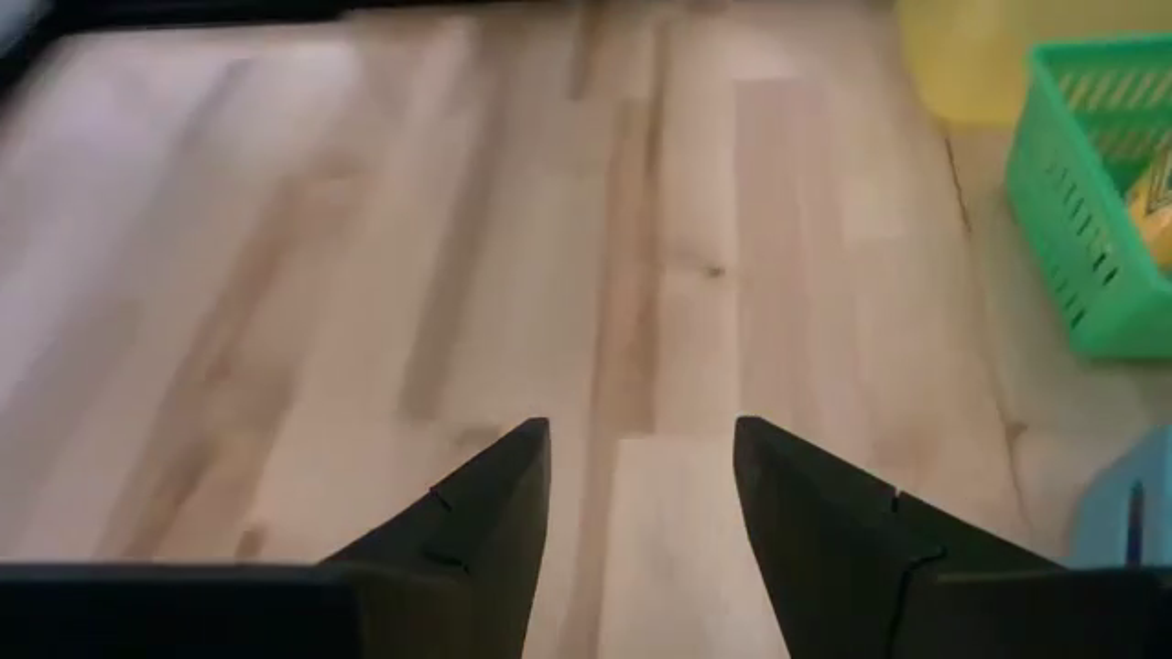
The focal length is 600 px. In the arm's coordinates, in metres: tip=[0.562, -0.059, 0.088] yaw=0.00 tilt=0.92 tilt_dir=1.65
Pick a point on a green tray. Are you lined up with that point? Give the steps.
Green tray: pixel (1096, 116)
Where the gripper would land if it went straight down: (653, 556)
Offset right in the picture ~ 0.179 m
Offset up in the picture ~ 0.151 m
Picture right, in the arm's axes = (cos(yaw), sin(yaw)) = (cos(0.00), sin(0.00)) = (1.000, 0.000)
Picture up, in the arm's axes = (-sin(yaw), cos(yaw)) = (0.000, 1.000)
Move = offset right * picture right + offset up * picture up = 0.179 * (1.000, 0.000) + 0.151 * (0.000, 1.000) = (0.179, 0.151) m
Target = tip + move = (0.562, -0.059) + (0.179, 0.151) = (0.741, 0.092) m
Length of the move = sqrt(0.179**2 + 0.151**2) = 0.234 m
Lined up (within 0.02 m)? 0.234 >= 0.02, so no
